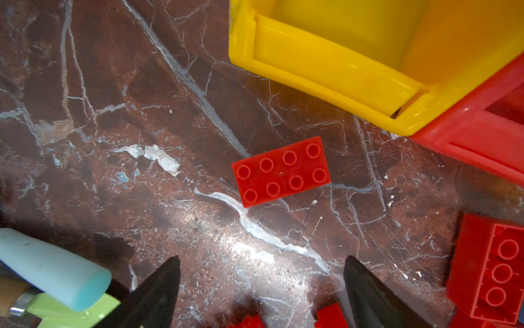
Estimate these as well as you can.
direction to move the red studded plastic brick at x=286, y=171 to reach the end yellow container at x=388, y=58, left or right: right
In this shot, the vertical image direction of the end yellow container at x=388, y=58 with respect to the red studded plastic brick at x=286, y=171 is up.
